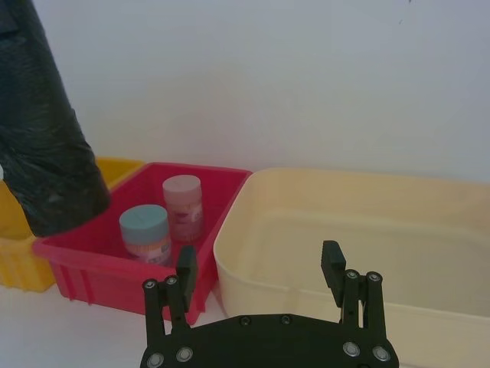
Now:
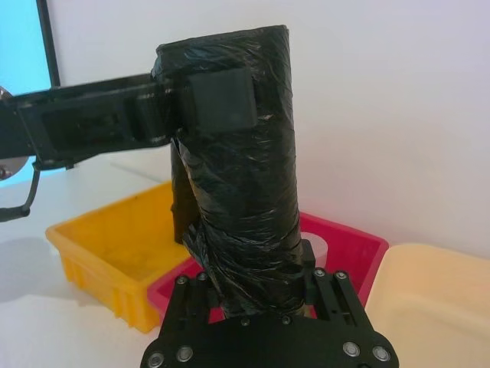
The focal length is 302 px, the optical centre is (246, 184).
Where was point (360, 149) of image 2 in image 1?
[221, 101]
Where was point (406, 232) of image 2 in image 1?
[270, 164]
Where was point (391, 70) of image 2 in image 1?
[230, 28]
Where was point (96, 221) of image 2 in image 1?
out of view
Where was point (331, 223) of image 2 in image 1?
[207, 167]
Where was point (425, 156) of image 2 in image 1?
[270, 97]
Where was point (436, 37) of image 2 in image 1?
out of view
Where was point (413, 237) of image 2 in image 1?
[276, 167]
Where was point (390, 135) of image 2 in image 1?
[241, 84]
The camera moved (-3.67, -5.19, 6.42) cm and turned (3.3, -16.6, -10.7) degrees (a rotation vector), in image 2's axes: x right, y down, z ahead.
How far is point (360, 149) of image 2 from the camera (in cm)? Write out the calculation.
In image 1: (221, 101)
Lens distortion: small
Without the rotation = (221, 101) rotated by (-3.3, 16.6, 10.7) degrees = (323, 123)
Parallax in x = 323 - 360 = -37 px
Pixels from centre = 323 - 246 = 77 px
Depth = (focal length · move right - pixels from centre · move ahead) / parallax = (302 · (-3.67) - 77 · 6.42) / (-37) = (-1108.34 - 494.34) / (-37) = -1602.68 / (-37) = 43.3 cm
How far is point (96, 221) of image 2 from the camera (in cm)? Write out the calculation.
In image 1: out of view, so can't triangulate
Depth ≈ 41.5 cm
